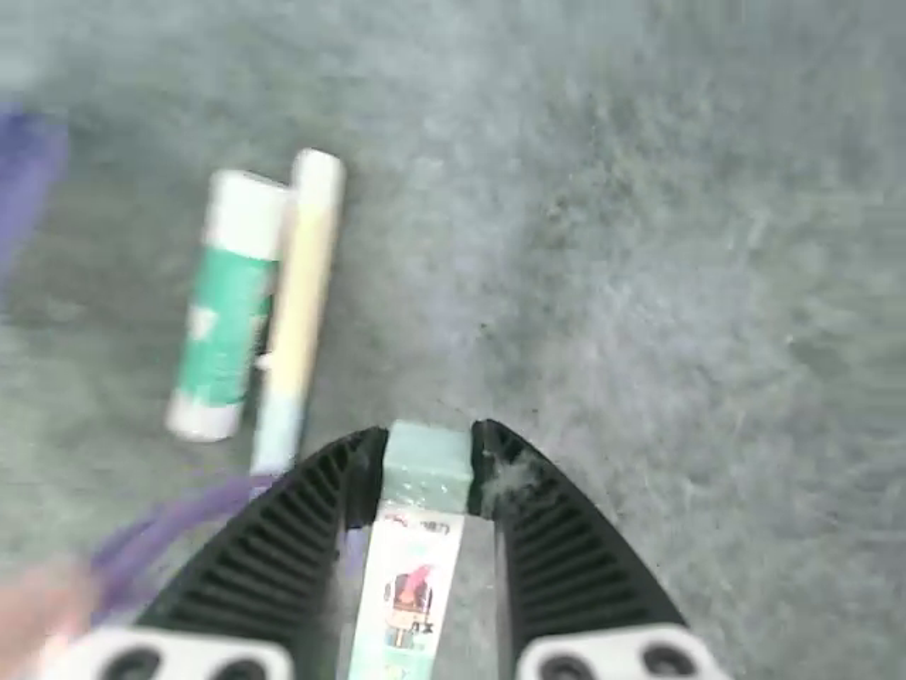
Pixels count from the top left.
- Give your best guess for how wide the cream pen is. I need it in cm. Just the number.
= 1.4
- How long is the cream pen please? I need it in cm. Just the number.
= 10.1
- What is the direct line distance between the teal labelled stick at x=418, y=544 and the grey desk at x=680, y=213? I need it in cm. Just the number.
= 11.5
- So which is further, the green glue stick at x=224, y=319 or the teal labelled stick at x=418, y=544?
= green glue stick
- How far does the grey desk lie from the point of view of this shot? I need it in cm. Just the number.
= 17.8
